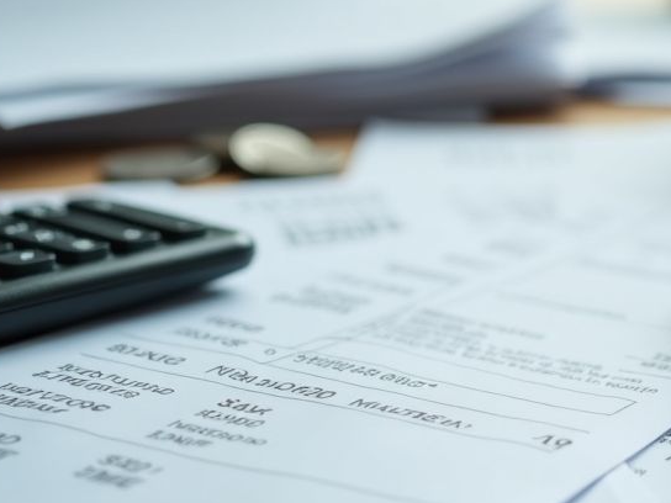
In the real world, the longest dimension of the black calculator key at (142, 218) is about 3.0cm.
